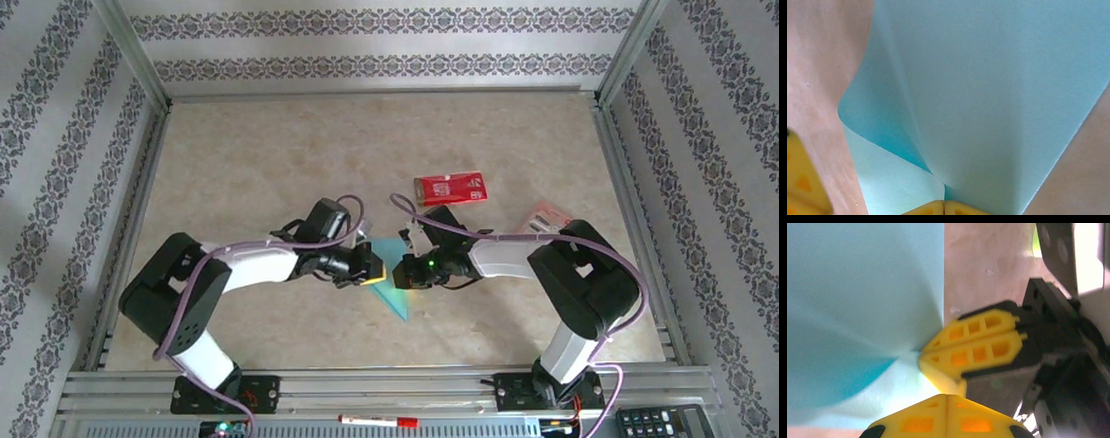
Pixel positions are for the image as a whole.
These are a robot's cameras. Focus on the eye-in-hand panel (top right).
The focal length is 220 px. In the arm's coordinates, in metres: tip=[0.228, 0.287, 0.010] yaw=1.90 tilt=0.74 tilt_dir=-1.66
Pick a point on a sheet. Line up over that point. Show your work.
Sheet: at (989, 86)
Spot straight below the gripper: (947, 210)
Offset right in the picture ≈ 0.019 m
Offset up in the picture ≈ 0.052 m
Picture right, in the arm's axes = (cos(yaw), sin(yaw)) = (cos(1.90), sin(1.90)) = (-0.323, 0.946)
Picture up, in the arm's axes = (-sin(yaw), cos(yaw)) = (-0.946, -0.323)
Move = offset right * picture right + offset up * picture up = 0.019 * (-0.323, 0.946) + 0.052 * (-0.946, -0.323) = (-0.055, 0.001) m
Goal = tip + move = (0.228, 0.287) + (-0.055, 0.001) = (0.173, 0.288) m
Distance to move = sqrt((-0.055)^2 + 0.001^2) = 0.055 m
Already lined up (within 0.02 m)? 0.055 >= 0.02, so no
